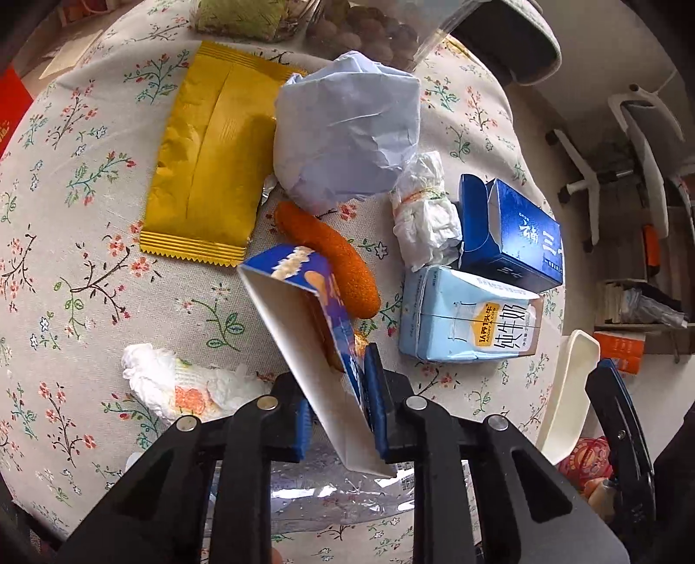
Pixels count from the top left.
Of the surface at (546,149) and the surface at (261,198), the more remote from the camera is the surface at (546,149).
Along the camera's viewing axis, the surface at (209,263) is 0.121 m out.
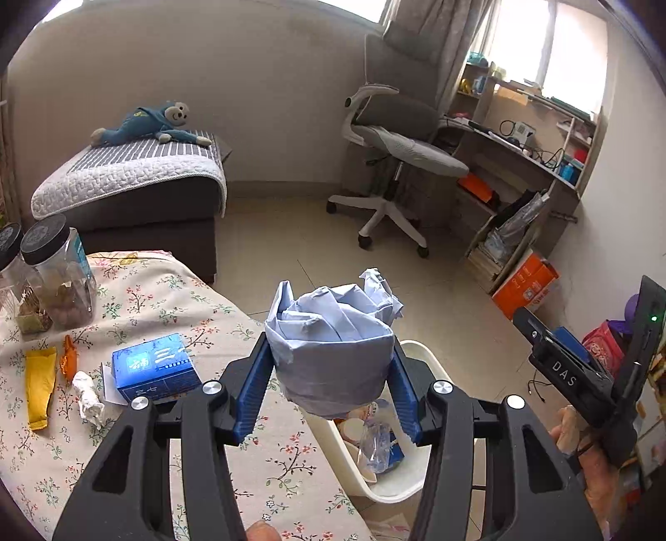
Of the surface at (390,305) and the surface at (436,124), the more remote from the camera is the surface at (436,124).
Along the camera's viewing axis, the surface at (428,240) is 1.375 m out.
